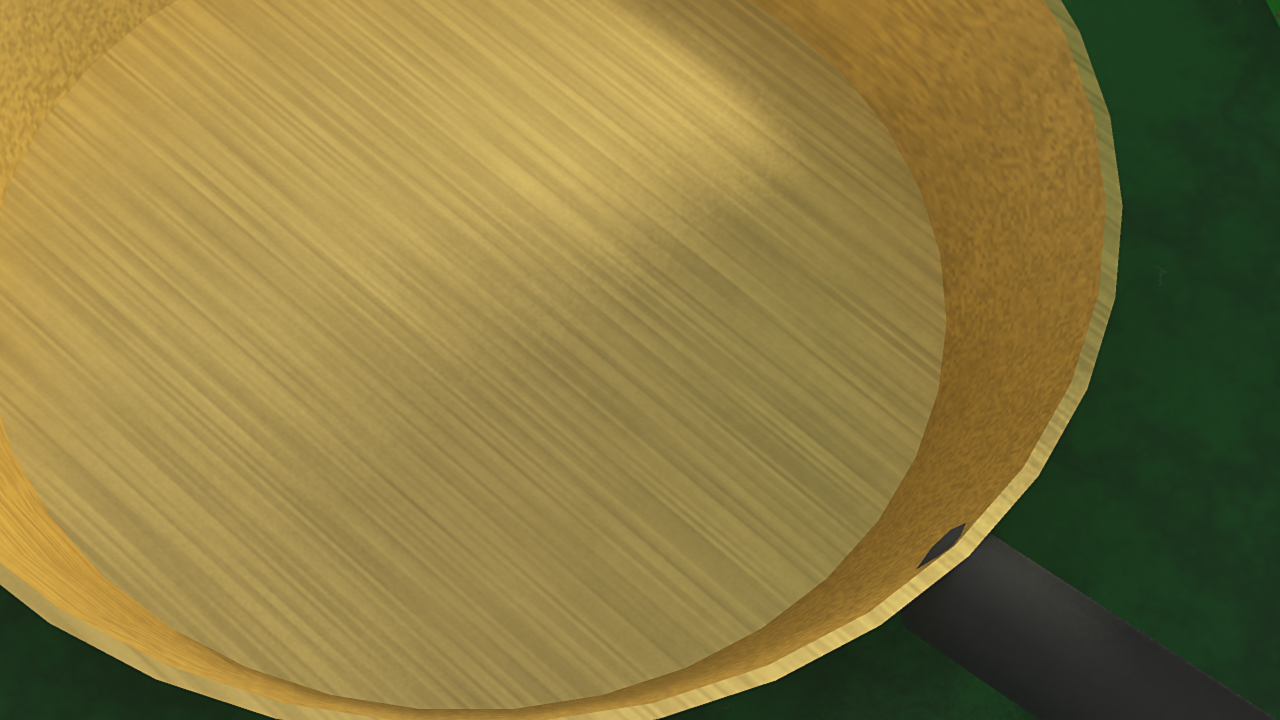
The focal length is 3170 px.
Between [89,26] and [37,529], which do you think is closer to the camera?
[37,529]

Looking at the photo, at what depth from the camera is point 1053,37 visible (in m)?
0.61

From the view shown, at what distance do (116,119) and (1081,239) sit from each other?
0.636 ft

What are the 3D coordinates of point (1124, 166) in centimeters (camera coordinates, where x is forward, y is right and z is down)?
(64.4, 9.8, -3.9)

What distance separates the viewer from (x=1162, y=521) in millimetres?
597

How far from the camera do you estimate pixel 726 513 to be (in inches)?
23.17

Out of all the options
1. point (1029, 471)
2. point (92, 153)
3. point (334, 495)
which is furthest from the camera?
point (92, 153)

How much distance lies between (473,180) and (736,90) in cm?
5.8

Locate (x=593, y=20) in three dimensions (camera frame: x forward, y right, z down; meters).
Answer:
(0.653, -0.010, -0.070)

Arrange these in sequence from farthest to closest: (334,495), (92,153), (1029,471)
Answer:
1. (92,153)
2. (334,495)
3. (1029,471)

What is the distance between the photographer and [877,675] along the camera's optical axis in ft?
1.89

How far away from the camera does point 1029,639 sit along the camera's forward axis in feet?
1.73

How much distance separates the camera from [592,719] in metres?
0.52

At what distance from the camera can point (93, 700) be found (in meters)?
0.56

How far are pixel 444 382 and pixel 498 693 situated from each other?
6.7 cm

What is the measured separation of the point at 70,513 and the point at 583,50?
14.7 cm

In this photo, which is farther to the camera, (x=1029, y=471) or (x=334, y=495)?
(x=334, y=495)

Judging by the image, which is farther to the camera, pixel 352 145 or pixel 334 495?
pixel 352 145

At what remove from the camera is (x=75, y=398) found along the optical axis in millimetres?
595

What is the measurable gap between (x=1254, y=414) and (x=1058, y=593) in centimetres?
9.7

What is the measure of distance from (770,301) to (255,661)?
125 mm

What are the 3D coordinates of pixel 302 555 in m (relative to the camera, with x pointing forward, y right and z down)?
(0.579, -0.062, 0.036)

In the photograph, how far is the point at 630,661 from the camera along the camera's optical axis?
0.57 metres
